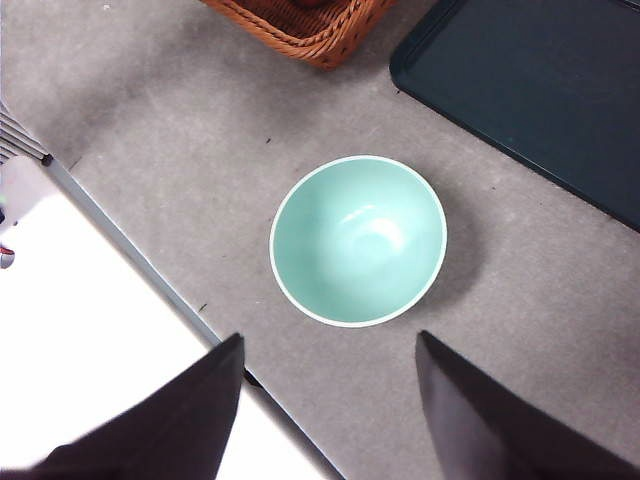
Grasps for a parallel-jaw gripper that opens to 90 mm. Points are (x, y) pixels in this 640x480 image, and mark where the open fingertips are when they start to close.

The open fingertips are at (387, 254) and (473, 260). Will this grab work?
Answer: Yes

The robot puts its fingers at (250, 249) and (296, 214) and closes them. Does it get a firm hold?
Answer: No

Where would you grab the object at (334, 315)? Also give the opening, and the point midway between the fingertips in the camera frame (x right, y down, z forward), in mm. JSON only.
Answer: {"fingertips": [[264, 249], [337, 248]], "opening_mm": 60, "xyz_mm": [-22, 8, 347]}

